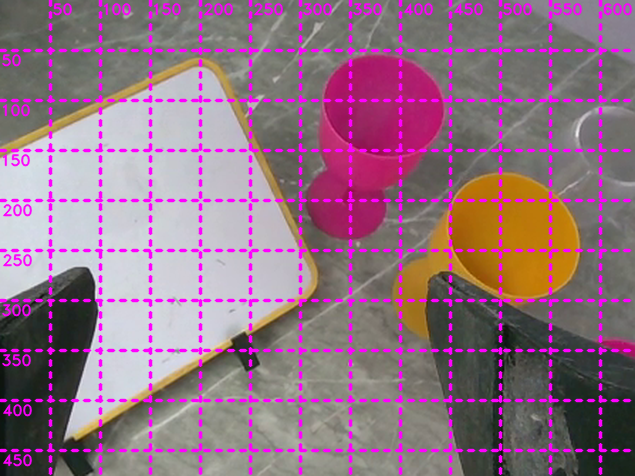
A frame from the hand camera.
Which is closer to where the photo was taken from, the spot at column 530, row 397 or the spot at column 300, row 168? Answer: Pretty sure it's the spot at column 530, row 397.
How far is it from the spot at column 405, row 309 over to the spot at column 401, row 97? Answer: Around 18.7 centimeters, point to point.
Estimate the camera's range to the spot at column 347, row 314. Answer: Its depth is about 49.1 centimeters.
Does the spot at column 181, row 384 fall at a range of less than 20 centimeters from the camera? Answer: No.
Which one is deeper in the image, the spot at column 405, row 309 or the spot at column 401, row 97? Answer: The spot at column 405, row 309 is deeper.
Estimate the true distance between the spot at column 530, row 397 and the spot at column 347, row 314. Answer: They're about 39.9 centimeters apart.
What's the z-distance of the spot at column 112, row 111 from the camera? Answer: 38.5 centimeters, roughly.
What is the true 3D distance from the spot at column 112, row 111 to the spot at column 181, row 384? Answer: 22.3 centimeters
